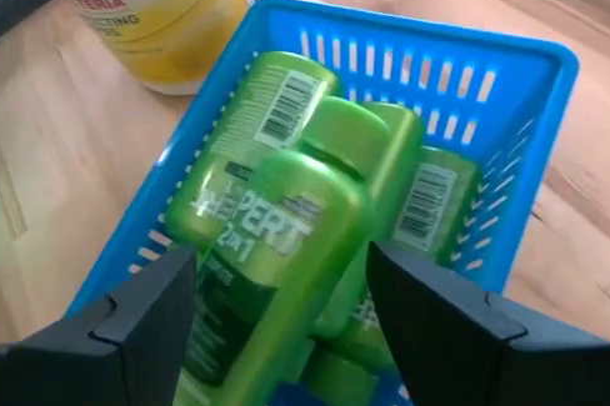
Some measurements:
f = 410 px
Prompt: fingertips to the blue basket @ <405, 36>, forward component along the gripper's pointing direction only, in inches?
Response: 2.0 inches

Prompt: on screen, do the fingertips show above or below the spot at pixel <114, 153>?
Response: below

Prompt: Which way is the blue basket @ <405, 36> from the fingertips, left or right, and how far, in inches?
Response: 1.7 inches right

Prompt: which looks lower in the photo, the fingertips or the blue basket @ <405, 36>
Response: the fingertips

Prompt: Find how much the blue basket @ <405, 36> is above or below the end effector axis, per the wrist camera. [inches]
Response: 2.2 inches up

